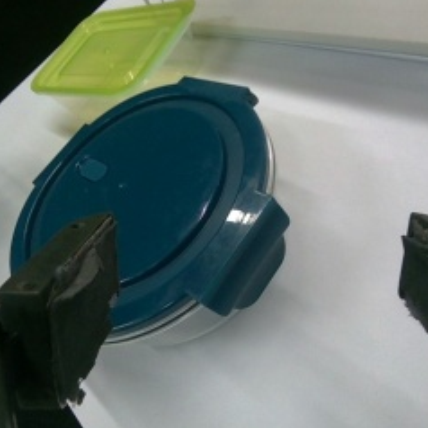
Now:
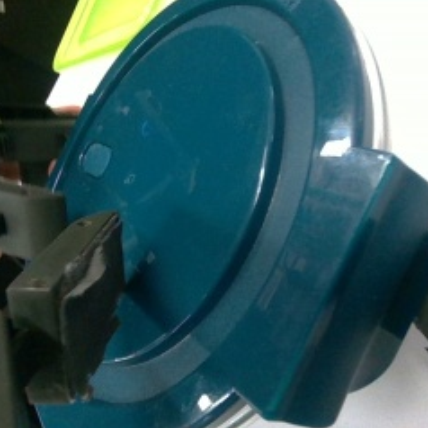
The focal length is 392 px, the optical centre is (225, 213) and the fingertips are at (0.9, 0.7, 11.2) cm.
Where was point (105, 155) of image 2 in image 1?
[101, 168]
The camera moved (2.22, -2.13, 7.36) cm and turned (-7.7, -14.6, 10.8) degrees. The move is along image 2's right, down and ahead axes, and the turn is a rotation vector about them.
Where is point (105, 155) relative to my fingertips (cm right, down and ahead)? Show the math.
Same point in image 1: (101, 168)
Lens distortion: small
With the camera's turn undone = (101, 168) rotated by (7.7, 14.6, -10.8) degrees = (192, 131)
Shift in x = 192 - 105 = 87 px
Pixels from centre = 192 - 225 = -33 px
Depth = (focal length × move right - pixels from centre × move ahead) / shift = (392 × 2.22 - (-33) × 7.36) / 87 = (870.24 - (-242.88)) / 87 = 1113.12 / 87 = 12.8 cm
Right of the camera = (x - centre x) × depth / focal length = (105 - 225) × 12.8 / 392 = -3.9 cm
Down from the camera = (y - centre y) × depth / focal length = (155 - 213) × 12.8 / 392 = -1.9 cm
Offset = (right, down, depth) - fingertips = (-3.9, -1.9, 12.8) - (0.9, 0.7, 11.2) = (-4.8, -2.6, 1.6) cm
If I closed now, would that point be between the fingertips? no
